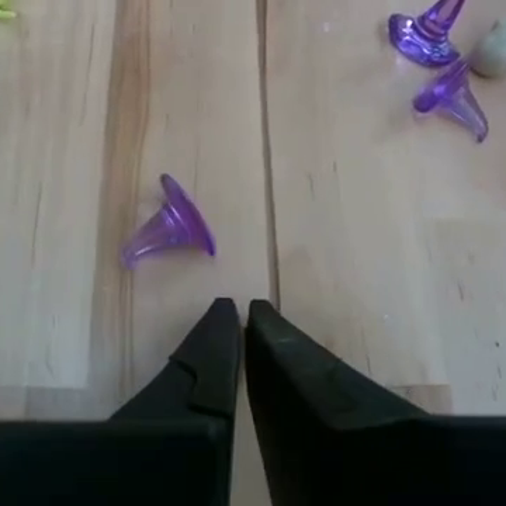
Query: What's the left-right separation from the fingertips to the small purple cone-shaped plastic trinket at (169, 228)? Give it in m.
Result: left: 0.020 m
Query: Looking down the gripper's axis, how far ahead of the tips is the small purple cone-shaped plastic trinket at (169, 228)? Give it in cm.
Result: 1.5 cm
